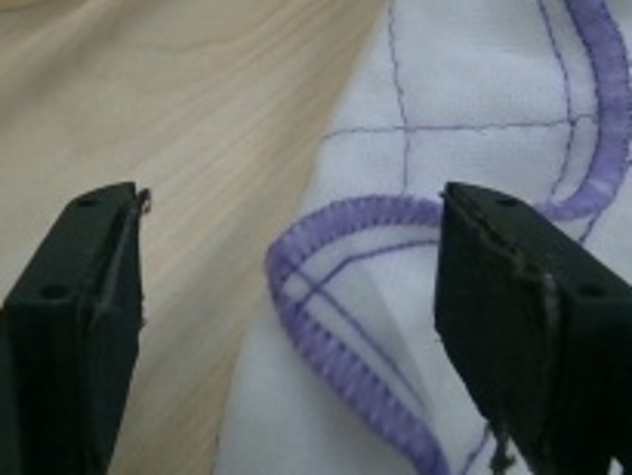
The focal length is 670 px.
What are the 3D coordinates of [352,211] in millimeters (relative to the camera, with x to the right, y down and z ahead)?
(8, -6, 148)

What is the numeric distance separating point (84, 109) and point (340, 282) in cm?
7.2

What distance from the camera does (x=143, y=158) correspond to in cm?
14.9

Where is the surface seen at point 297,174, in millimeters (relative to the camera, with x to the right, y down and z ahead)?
(-5, -15, 159)

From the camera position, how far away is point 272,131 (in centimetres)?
16.2

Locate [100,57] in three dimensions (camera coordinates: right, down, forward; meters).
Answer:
(-0.053, -0.044, 0.157)

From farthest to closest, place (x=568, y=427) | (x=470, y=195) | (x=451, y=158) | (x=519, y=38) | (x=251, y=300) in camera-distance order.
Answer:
(x=519, y=38) → (x=451, y=158) → (x=251, y=300) → (x=470, y=195) → (x=568, y=427)

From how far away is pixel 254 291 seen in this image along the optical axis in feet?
0.47

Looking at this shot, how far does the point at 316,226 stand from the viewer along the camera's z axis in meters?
0.14

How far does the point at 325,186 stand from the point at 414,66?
0.05 metres

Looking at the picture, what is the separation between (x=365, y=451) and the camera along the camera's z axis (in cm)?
11.3

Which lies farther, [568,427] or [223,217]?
[223,217]

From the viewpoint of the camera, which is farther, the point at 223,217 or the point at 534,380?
the point at 223,217

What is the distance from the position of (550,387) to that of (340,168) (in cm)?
9.2

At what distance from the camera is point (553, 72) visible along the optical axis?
18.9 centimetres

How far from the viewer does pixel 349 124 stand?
0.548 feet

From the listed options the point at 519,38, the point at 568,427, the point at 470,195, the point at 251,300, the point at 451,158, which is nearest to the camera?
the point at 568,427

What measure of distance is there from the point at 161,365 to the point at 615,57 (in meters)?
0.15

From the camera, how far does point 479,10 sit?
19.1cm

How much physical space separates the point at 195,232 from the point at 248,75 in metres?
0.05

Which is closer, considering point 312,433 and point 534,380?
point 534,380

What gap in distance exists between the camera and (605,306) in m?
0.07
